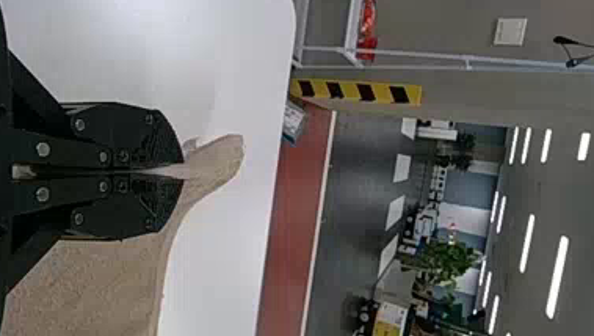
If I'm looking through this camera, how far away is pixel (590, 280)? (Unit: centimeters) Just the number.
411
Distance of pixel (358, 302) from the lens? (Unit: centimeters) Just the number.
528
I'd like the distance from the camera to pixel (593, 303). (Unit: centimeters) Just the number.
394
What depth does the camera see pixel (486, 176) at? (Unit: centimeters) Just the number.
1395
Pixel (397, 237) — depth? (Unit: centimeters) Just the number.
816
